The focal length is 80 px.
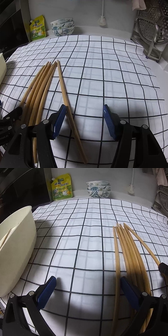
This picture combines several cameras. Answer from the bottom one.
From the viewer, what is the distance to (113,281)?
109 mm

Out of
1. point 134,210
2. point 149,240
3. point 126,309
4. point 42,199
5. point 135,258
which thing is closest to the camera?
point 126,309

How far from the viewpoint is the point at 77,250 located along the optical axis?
148mm

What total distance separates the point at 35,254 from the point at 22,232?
0.064m

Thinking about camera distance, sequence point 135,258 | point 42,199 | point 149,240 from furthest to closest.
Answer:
point 42,199, point 149,240, point 135,258

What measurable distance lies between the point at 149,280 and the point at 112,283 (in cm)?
7.4

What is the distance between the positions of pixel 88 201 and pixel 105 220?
0.151 meters

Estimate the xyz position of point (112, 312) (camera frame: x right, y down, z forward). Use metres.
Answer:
(0.038, 0.084, 0.080)

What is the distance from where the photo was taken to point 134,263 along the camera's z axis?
4.67 inches

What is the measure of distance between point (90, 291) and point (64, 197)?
1.604ft

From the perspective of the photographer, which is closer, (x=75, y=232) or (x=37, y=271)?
(x=37, y=271)

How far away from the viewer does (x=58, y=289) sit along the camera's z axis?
0.350 feet

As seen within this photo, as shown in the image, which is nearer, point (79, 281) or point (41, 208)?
point (79, 281)

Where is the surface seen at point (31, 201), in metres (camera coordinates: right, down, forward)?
(-0.357, -0.339, 0.357)

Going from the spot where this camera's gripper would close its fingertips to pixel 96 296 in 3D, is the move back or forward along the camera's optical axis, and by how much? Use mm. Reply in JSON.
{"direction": "back", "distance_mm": 32}

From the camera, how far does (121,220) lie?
0.203 metres

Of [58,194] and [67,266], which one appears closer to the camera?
[67,266]

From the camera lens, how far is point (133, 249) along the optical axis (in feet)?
0.443

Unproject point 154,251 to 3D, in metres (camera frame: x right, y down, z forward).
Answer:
(0.167, -0.003, 0.133)

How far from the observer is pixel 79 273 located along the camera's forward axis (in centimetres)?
12.1

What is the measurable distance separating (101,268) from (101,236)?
73 mm

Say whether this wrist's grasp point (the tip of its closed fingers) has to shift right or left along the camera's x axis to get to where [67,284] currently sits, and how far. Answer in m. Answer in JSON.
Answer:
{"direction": "left", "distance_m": 0.032}

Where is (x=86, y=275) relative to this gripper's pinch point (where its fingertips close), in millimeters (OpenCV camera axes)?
(-2, -2, -11)

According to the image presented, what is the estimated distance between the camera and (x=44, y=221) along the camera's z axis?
234 mm

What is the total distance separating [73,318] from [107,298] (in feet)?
0.182

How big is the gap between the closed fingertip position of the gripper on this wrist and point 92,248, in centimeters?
5.1

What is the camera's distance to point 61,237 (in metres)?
0.175
